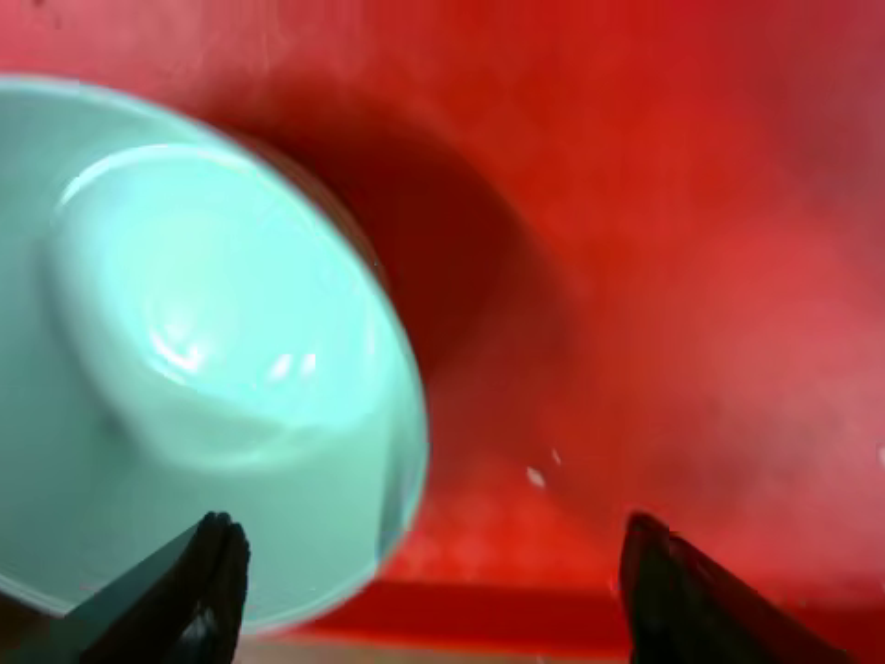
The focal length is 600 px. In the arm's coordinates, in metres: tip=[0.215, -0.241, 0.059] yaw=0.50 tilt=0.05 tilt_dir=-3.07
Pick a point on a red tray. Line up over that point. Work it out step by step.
Red tray: at (729, 277)
Where the gripper would land: (445, 355)
Gap right in the image: about 0.068 m
Gap up in the image: about 0.023 m
Image right, in the arm's axes = (cos(yaw), sin(yaw)) = (cos(0.50), sin(0.50)) = (0.878, 0.479)
Image up, in the arm's axes = (-sin(yaw), cos(yaw)) = (-0.479, 0.878)
Move = gap right * image right + gap up * image up = 0.068 * (0.878, 0.479) + 0.023 * (-0.479, 0.878) = (0.049, 0.053) m
Goal = tip + move = (0.215, -0.241) + (0.049, 0.053) = (0.264, -0.188) m
Distance to move = sqrt(0.049^2 + 0.053^2) = 0.072 m
Already lined up (within 0.02 m)? 0.072 >= 0.02, so no
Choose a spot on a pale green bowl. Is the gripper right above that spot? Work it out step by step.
Pale green bowl: at (120, 351)
Where the gripper would land: (445, 355)
Gap right in the image: about -0.085 m
Gap up in the image: about -0.001 m
Image right, in the arm's axes = (cos(yaw), sin(yaw)) = (cos(0.50), sin(0.50)) = (0.878, 0.479)
Image up, in the arm's axes = (-sin(yaw), cos(yaw)) = (-0.479, 0.878)
Move = gap right * image right + gap up * image up = -0.085 * (0.878, 0.479) + (-0.001) * (-0.479, 0.878) = (-0.074, -0.042) m
Goal = tip + move = (0.215, -0.241) + (-0.074, -0.042) = (0.141, -0.283) m
Distance to move = sqrt((-0.074)^2 + (-0.042)^2) = 0.085 m
Lined up (within 0.02 m)? 0.085 >= 0.02, so no
